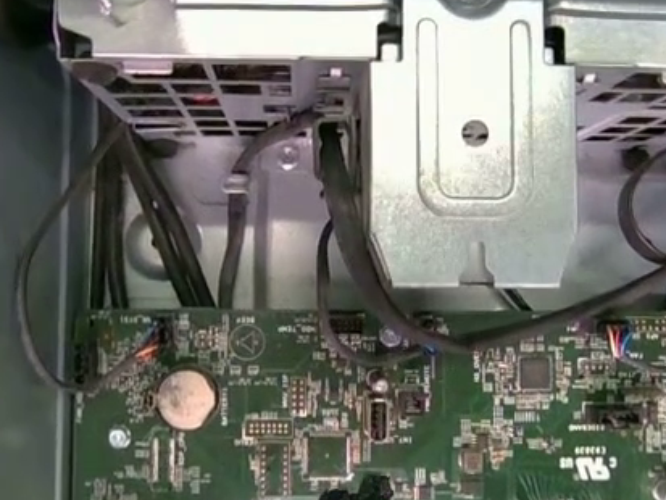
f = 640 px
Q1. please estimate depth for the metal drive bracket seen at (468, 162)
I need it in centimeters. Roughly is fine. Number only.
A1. 15

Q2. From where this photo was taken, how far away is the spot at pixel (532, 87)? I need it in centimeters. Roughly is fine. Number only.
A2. 15

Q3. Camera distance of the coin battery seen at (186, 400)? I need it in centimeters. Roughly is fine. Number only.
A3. 22

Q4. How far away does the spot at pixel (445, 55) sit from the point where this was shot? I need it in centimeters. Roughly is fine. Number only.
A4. 15

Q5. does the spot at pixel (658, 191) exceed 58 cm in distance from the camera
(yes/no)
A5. no

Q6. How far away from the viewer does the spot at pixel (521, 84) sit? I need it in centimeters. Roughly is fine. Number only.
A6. 15

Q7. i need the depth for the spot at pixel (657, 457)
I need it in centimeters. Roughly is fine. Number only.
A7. 23

